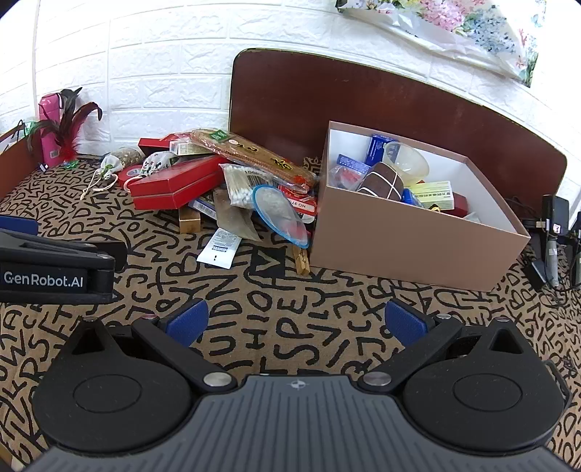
### Give me the direct distance from the spot at pixel [474, 137] to the spot at pixel [269, 100]. Measure in inches. Number only.
16.9

### Tell me how far into the scene the spot at pixel [424, 233] sits, measured from the camera. Measure in inches. Number only.
11.5

### How far back from the lens is the spot at pixel [346, 240], in inches? Number only.
12.4

### From the spot at pixel [311, 5], how far is the spot at pixel [100, 116], in inches? Number only.
18.3

### Tell me how far into the scene the spot at pixel [338, 192] sits, measured from the camera. Measure in inches. Number only.
10.8

### In terms of depth, which comes first from the camera: the spot at pixel [311, 5] or the spot at pixel [474, 137]?
spot at pixel [311, 5]

